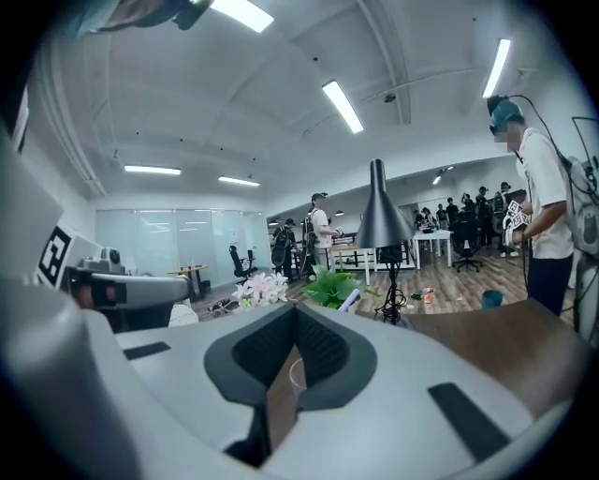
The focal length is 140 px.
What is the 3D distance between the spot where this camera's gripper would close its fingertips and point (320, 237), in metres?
2.002

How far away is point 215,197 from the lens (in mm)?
4124

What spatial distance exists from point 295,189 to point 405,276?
387.8cm

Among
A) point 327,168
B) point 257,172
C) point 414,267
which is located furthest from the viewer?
point 257,172

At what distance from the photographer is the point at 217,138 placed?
2.709m

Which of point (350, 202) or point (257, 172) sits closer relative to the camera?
point (257, 172)

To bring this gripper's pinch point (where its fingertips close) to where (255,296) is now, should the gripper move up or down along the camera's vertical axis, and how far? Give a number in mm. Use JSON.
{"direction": "down", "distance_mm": 134}

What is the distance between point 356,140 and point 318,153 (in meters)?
1.140

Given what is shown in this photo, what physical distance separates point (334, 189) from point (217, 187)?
3.725 metres

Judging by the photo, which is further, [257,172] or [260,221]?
[260,221]

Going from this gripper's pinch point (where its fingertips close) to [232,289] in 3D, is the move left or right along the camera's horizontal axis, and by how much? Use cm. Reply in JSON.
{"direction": "left", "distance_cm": 177.4}

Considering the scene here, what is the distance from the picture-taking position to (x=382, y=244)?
27.7 centimetres

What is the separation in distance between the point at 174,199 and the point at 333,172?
179.50 inches

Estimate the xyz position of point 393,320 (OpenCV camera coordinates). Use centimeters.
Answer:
(28.7, 25.2, 35.1)

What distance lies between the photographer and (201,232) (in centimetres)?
369.4

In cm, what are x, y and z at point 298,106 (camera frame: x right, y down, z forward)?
(-3.2, -262.6, 223.4)

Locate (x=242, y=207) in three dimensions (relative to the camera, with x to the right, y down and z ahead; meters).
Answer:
(-2.043, -1.082, 4.835)

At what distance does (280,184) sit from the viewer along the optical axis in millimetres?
4883

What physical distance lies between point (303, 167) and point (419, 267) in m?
4.133

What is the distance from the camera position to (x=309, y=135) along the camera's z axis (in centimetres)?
312.9

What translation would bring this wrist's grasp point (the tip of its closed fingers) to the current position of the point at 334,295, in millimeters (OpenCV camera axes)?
(108, 115, 281)

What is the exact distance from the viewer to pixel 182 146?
2.500m

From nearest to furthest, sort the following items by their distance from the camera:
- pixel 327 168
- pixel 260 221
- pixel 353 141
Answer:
1. pixel 353 141
2. pixel 327 168
3. pixel 260 221

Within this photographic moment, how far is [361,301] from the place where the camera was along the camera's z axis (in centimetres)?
186.6

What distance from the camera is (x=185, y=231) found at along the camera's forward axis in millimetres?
3337

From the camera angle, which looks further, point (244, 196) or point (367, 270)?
point (244, 196)

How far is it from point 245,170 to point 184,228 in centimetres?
261.3
